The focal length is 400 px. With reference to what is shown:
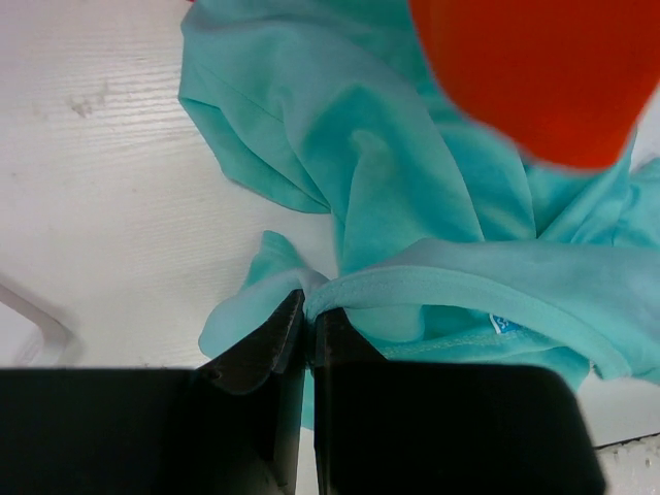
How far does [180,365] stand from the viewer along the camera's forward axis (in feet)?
0.962

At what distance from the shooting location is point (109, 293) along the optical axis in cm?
28.1

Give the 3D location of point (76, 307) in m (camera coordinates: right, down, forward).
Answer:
(-0.174, 0.038, 0.279)

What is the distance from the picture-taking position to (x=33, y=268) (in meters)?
0.273

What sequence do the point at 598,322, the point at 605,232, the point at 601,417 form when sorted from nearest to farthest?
the point at 598,322, the point at 605,232, the point at 601,417

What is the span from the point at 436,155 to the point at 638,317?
0.428ft

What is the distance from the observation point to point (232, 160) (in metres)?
0.274

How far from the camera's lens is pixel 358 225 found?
0.743ft

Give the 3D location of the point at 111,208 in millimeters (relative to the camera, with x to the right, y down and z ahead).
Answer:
(-147, -31, 275)

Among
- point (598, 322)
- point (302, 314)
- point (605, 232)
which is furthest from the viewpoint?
point (605, 232)

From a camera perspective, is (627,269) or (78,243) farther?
(78,243)

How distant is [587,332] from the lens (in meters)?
0.200

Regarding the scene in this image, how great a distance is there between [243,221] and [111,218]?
0.295 ft

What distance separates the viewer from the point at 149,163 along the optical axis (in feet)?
0.900

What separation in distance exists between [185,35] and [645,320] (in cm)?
31.0

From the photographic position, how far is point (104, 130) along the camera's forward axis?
0.268m

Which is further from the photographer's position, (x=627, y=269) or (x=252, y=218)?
(x=252, y=218)

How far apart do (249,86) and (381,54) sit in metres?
0.089

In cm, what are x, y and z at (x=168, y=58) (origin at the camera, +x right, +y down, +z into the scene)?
(-10.5, -13.1, 26.8)

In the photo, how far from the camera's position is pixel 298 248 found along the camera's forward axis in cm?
29.3

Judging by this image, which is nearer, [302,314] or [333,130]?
[302,314]

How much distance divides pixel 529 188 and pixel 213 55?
222 millimetres

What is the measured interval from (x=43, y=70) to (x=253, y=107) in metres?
0.143
